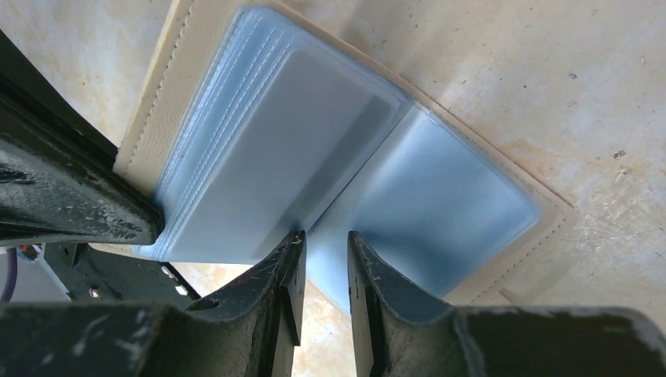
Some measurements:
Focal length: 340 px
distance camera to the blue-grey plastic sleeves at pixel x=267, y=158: 11.1cm
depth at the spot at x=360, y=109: 11.9cm
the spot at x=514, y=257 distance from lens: 12.6cm
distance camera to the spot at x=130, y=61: 20.4cm
